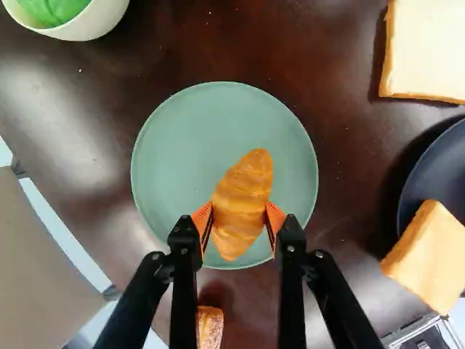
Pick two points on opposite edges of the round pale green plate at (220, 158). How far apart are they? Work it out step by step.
Real size ≈ 24.3 cm
Edge pixels: (131, 169), (313, 147)
Size in pixels = √((313 − 131)² + (169 − 147)²) = 183 px
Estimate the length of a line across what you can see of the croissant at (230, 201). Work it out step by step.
Real size ≈ 5.1 cm
Edge pixels: (211, 198), (264, 208)
Size in pixels = √((264 − 211)² + (208 − 198)²) = 54 px
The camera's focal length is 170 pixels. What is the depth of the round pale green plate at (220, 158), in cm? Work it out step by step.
Depth = focal length × real size ÷ size in pixels = 170 × 24.3 ÷ 183 = 22.6 cm
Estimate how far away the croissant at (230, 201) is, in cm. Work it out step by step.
Depth = focal length × real size ÷ size in pixels = 170 × 5.1 ÷ 54 = 16.1 cm
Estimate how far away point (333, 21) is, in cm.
20.3
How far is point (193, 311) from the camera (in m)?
0.090
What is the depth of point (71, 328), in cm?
40.5
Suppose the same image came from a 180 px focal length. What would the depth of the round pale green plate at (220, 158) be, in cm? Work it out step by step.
Depth = focal length × real size ÷ size in pixels = 180 × 24.3 ÷ 183 = 23.9 cm
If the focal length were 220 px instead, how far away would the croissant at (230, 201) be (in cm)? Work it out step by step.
Depth = focal length × real size ÷ size in pixels = 220 × 5.1 ÷ 54 = 20.8 cm
